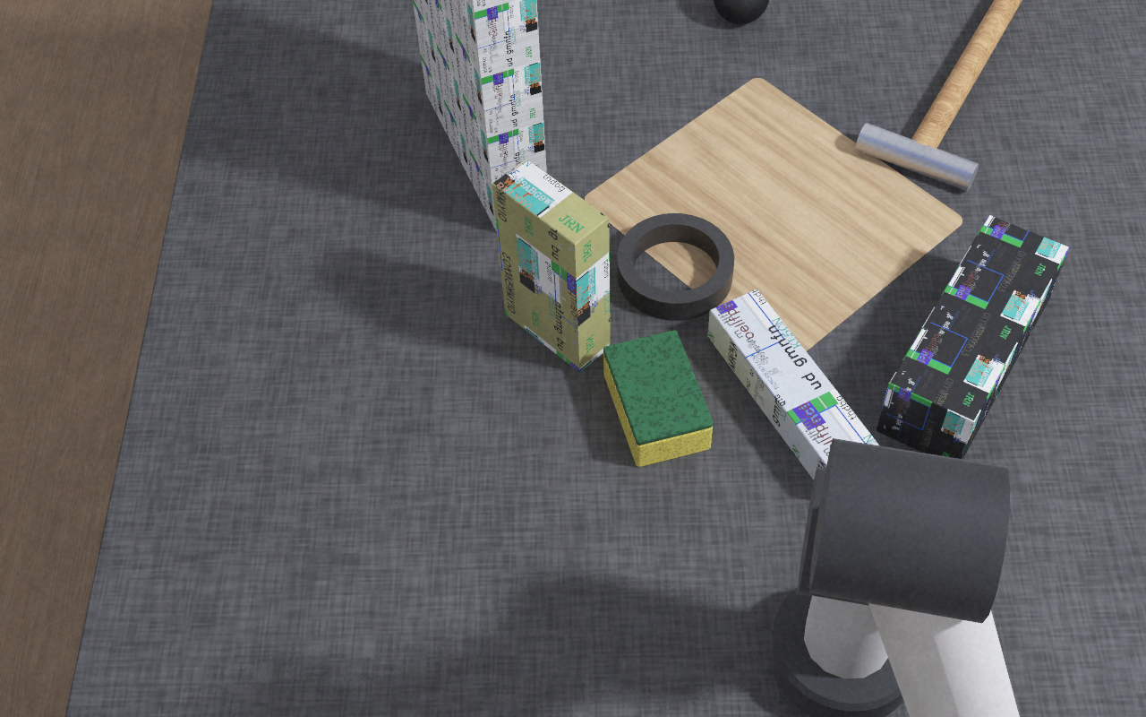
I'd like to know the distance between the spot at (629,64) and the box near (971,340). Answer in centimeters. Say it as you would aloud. Forty-eight centimetres
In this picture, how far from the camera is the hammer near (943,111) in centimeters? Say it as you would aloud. One hundred thirty-seven centimetres
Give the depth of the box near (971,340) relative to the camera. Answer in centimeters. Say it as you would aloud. One hundred sixteen centimetres
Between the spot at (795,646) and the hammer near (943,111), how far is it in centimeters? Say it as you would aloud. Fifty-seven centimetres
